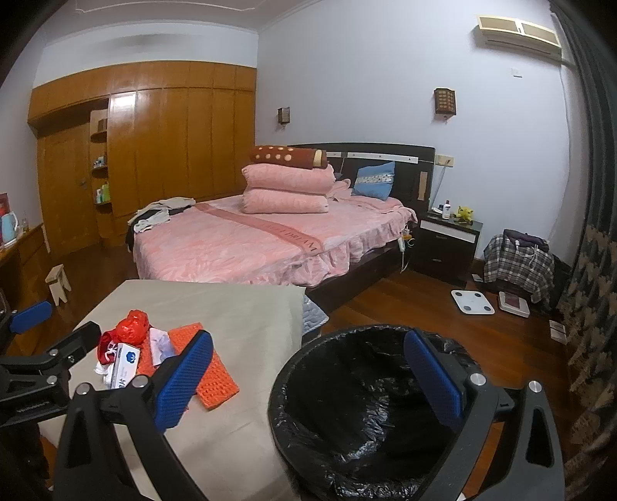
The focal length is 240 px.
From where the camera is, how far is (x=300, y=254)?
1.07 m

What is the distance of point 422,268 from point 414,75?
6.061ft

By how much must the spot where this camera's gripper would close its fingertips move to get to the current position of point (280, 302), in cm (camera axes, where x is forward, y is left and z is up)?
(43.1, 6.7, -5.7)

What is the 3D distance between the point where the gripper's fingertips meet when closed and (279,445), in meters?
0.21

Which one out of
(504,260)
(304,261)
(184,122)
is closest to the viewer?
(304,261)

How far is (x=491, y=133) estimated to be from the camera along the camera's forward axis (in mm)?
1302

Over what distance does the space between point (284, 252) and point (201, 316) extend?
57.2 cm

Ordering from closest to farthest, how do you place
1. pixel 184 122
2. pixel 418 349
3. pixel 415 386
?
pixel 418 349 < pixel 415 386 < pixel 184 122

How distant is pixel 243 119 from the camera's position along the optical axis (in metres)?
3.21

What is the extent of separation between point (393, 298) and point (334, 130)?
6.623 feet

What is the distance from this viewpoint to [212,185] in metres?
3.28

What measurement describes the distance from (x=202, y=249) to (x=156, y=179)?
8.244ft

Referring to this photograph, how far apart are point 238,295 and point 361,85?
2.54m

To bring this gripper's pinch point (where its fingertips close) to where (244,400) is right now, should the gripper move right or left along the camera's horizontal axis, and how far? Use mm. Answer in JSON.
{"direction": "left", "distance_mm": 97}

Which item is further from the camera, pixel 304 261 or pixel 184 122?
pixel 184 122

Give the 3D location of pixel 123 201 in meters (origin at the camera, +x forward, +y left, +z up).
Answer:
(2.353, 2.439, 0.819)

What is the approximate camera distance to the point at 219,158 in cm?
320.8

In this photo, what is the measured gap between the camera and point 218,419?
270 millimetres

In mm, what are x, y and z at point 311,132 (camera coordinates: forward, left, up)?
(2666, -42, 1647)

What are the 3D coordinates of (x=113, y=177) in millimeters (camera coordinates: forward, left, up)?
(2139, 2507, 1108)

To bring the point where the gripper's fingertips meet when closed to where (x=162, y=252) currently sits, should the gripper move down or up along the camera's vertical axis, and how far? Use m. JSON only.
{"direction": "up", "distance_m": 0.086}

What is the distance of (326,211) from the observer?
5.336ft

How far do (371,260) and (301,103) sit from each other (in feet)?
8.01

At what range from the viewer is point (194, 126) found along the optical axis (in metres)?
2.71

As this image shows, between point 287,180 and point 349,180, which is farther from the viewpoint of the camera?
point 349,180

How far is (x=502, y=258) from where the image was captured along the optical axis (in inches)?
52.46

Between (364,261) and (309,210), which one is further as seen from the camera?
(309,210)
